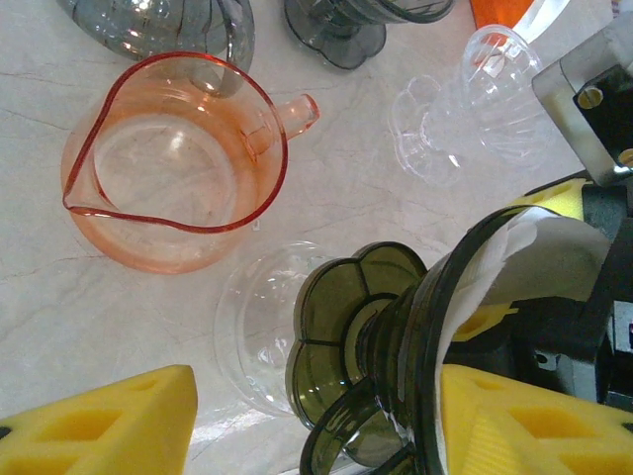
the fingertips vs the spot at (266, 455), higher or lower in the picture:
Higher
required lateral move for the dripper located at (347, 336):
Right
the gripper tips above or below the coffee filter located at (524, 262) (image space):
Below
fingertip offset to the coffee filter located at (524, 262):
2.7 inches right, 0.4 inches up, 1.6 inches forward
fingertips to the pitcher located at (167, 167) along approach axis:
6.2 inches
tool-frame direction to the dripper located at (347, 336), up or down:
Down
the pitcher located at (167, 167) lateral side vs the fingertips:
Left
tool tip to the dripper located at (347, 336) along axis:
2.5 inches
